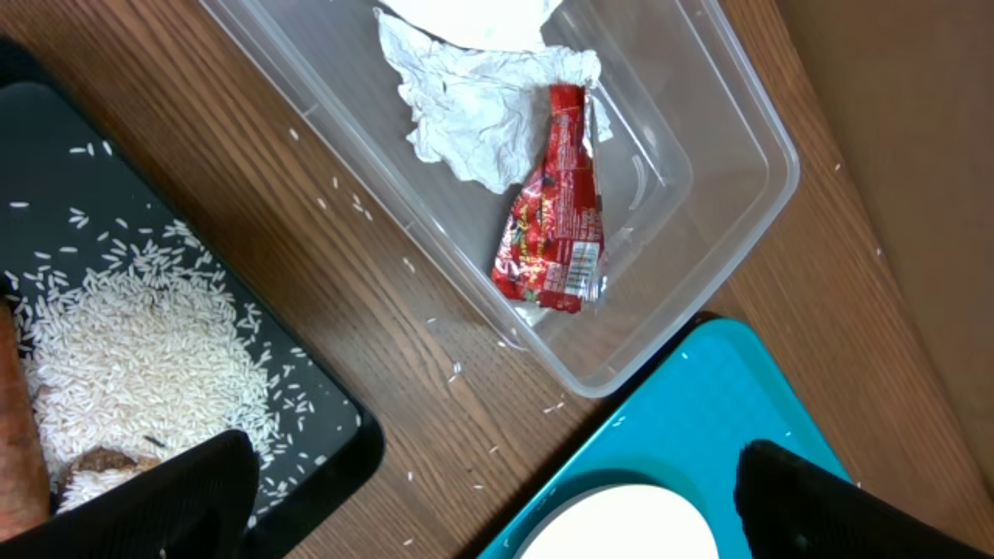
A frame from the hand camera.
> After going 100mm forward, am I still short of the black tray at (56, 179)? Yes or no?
yes
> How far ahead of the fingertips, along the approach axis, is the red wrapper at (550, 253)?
21.9cm forward.
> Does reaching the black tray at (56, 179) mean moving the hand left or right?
Left, I think.
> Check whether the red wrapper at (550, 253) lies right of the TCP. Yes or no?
yes
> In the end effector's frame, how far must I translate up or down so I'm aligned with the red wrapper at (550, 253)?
It's 5.1cm down.
